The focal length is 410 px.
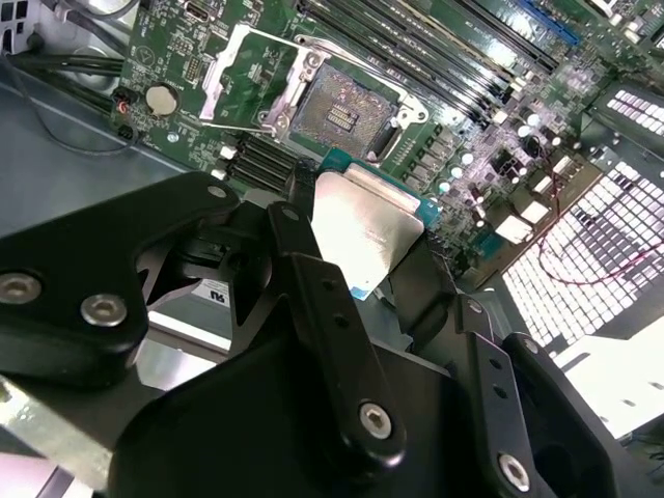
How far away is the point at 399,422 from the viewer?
0.208 ft

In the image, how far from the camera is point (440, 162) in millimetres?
304

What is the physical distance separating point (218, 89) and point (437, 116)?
14.7cm

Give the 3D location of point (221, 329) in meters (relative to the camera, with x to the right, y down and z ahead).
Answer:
(-0.055, 0.042, 0.207)

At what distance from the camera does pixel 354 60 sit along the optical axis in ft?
0.863

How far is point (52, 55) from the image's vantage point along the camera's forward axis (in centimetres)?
27.2

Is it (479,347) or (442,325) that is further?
(442,325)

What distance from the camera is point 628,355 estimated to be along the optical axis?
0.660 ft

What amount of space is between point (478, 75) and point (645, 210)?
12.8 centimetres

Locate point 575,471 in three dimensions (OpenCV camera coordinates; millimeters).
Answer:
(51, 47, 84)

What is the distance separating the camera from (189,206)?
0.303 ft

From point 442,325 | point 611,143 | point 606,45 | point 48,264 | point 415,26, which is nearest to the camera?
point 48,264

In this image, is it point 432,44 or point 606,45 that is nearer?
point 606,45

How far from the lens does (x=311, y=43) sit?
25.8 cm

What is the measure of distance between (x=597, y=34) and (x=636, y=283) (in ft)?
0.434

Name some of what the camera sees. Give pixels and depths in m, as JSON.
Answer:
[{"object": "cpu cover", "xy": [244, 78], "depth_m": 0.273}]

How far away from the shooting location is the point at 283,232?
0.099 metres
